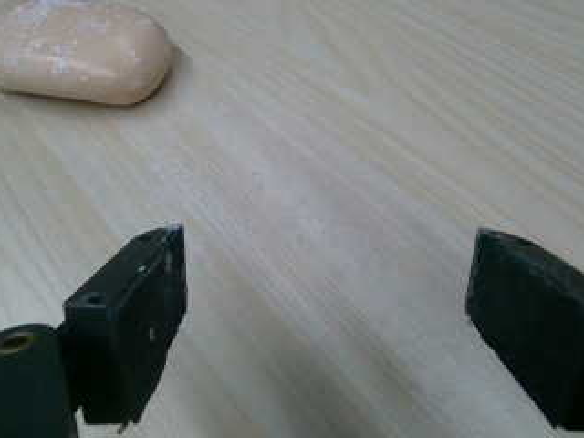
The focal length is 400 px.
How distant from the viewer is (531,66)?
0.204 meters

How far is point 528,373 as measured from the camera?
78mm

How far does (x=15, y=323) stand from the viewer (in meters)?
0.138

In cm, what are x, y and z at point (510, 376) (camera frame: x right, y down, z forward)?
(7.3, 5.3, 13.3)

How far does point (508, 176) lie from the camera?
0.562 feet

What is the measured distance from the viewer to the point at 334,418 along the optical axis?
12.6 centimetres

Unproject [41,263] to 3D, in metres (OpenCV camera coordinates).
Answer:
(-0.096, 0.017, 0.149)

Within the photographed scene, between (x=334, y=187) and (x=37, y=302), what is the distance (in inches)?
4.78

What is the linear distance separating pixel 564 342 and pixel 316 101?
0.148 m

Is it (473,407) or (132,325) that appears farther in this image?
(473,407)

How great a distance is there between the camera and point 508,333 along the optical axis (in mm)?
84

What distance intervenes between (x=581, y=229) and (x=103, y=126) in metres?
0.209

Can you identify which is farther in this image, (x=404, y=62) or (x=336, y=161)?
(x=404, y=62)

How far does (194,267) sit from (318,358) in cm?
5.6

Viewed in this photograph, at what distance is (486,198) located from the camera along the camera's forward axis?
166mm

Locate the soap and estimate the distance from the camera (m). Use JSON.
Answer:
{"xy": [72, 50], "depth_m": 0.167}

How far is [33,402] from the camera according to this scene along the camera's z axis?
0.157 ft

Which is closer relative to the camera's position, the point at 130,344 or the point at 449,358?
the point at 130,344
